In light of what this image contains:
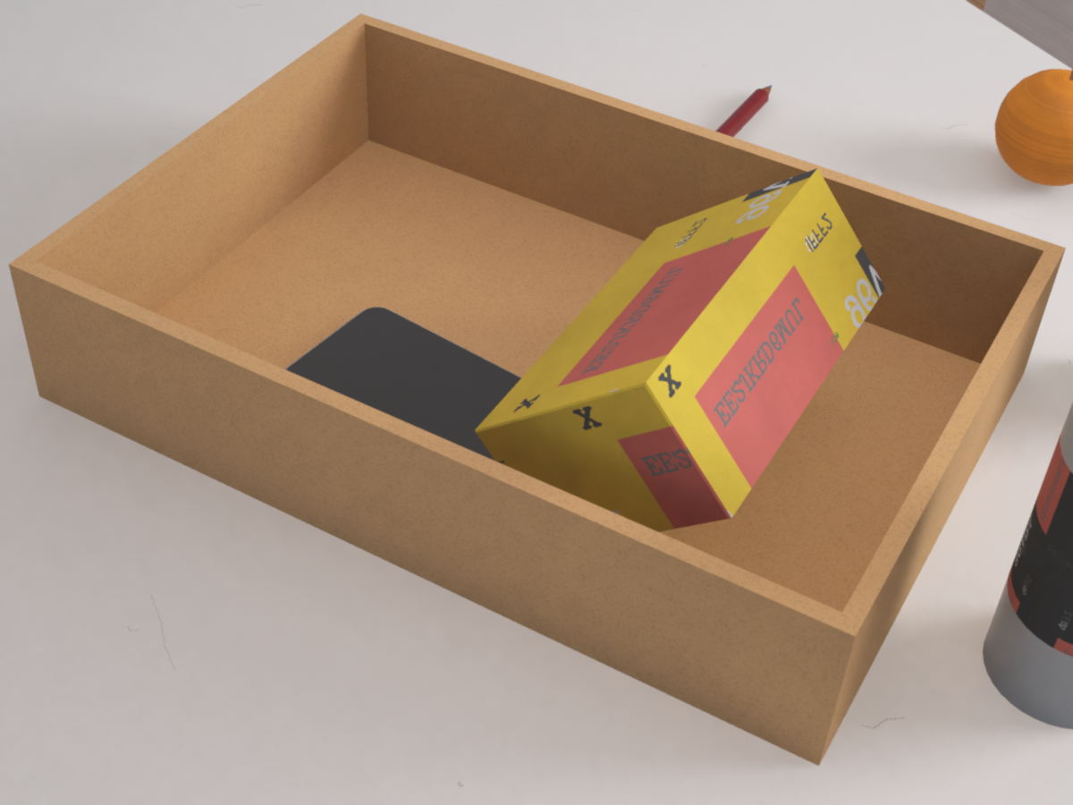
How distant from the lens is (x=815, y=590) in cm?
63.6

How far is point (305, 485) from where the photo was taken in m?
0.640

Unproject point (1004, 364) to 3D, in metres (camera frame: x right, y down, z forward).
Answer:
(0.193, -0.016, 0.642)

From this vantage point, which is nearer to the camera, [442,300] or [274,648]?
[274,648]

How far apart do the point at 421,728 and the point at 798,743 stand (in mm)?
139

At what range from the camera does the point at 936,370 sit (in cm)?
74.1

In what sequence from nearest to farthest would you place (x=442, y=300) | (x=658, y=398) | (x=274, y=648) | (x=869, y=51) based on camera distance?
(x=658, y=398), (x=274, y=648), (x=442, y=300), (x=869, y=51)

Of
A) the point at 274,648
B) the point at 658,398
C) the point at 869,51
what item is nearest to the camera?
the point at 658,398

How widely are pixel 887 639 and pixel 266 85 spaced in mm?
399

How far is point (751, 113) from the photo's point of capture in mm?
897

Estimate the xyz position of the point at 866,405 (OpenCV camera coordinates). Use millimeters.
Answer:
(152, 1, 721)

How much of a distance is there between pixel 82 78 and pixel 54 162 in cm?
8.7

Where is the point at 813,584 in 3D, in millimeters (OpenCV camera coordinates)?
(113, 74, 638)

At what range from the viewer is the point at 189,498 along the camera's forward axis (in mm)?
663

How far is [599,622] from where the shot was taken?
23.36 inches

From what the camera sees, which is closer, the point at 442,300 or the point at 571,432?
the point at 571,432

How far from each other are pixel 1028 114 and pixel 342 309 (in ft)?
1.249

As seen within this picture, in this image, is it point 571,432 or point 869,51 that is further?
point 869,51

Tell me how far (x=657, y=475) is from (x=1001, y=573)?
0.169 meters

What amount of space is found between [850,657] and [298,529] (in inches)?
9.46

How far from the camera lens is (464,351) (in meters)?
0.725

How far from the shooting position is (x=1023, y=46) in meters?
0.982

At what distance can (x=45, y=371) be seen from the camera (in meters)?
0.691
